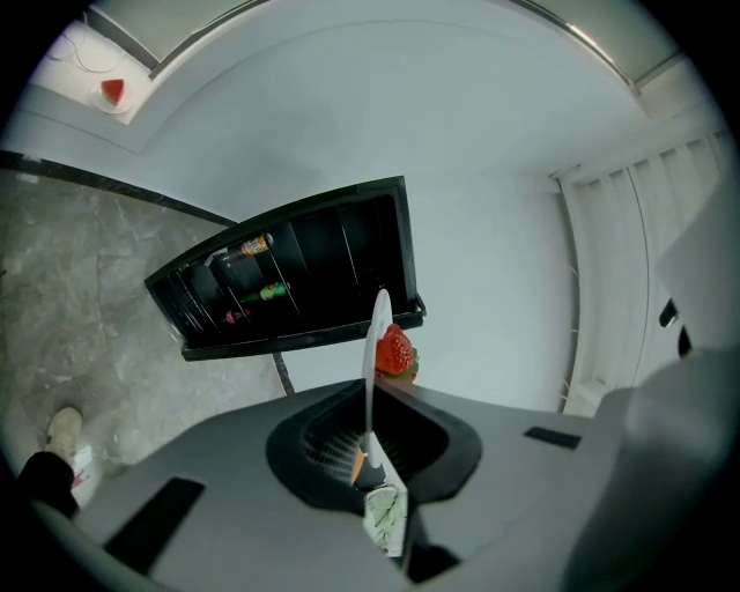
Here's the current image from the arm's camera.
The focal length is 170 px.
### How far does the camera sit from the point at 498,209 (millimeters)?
1015 millimeters

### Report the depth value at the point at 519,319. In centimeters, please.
109.5 centimeters

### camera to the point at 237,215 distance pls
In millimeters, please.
891 millimeters

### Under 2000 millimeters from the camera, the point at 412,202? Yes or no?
Yes

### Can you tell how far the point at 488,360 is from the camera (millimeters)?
1123 millimeters

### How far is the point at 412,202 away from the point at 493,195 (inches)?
25.0 inches

